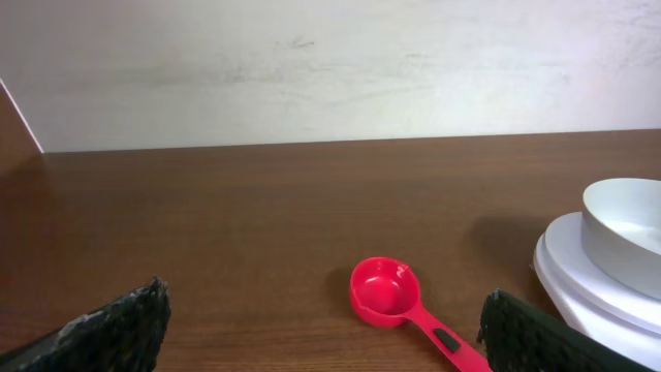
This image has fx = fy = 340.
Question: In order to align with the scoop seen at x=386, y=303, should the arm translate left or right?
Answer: Right.

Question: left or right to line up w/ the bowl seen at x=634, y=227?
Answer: Right.

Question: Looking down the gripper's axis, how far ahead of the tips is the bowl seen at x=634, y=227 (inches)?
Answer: Approximately 7.5 in.

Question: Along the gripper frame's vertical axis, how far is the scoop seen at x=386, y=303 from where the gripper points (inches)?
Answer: 6.0 in down.

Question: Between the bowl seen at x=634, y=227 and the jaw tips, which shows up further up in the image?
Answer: The bowl seen at x=634, y=227.

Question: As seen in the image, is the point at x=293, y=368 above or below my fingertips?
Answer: Below.

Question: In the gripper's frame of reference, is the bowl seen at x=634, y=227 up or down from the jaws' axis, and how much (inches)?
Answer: 3.8 in down.

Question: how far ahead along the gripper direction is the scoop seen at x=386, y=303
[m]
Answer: Approximately 0.152 m.

